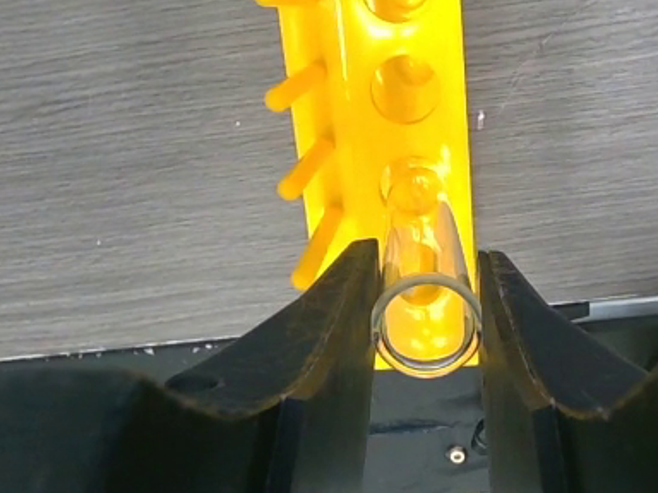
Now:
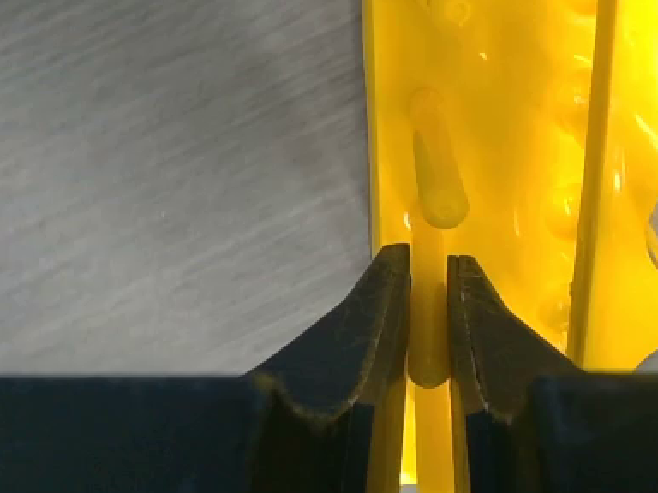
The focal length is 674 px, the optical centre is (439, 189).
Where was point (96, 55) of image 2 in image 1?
out of view
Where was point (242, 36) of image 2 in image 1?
out of view
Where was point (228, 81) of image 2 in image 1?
out of view
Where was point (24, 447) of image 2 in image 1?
on the gripper
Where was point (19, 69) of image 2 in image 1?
out of view
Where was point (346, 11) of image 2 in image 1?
out of view
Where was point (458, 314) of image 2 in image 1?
on the gripper
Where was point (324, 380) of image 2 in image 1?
on the gripper
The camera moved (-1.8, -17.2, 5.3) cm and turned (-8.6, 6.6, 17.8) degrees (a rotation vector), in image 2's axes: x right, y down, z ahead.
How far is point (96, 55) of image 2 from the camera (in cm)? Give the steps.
Same point in image 1: out of view, so can't triangulate
Depth ≈ 16.9 cm
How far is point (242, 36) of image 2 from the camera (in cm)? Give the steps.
Same point in image 1: out of view, so can't triangulate
Depth ≈ 17.4 cm
